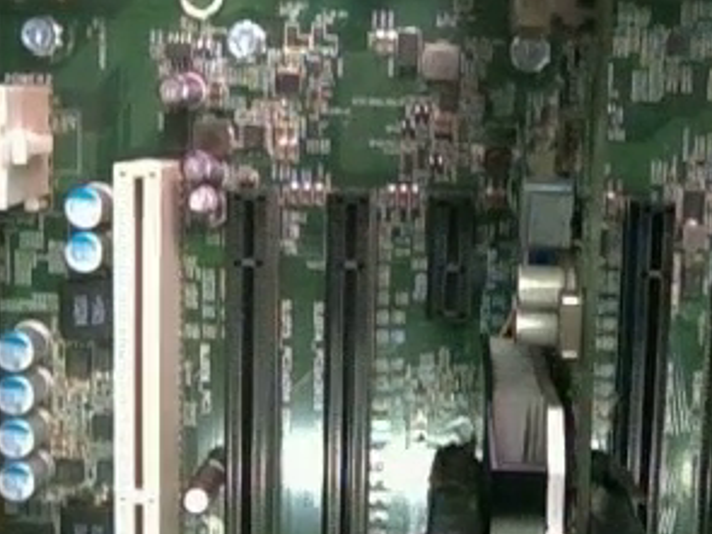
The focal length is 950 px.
[request] What's the length of the vector from point [298, 274] to point [174, 337]? (in millimetres) Just the number.
[reply] 28
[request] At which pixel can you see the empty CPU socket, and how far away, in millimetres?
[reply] no empty CPU socket in this image
[request] Along the viewing direction, how far away is point [228, 527]? (in millimetres) Just the number.
[reply] 212
[request] Find the motherboard and give the pixel.
[reply] [341, 83]
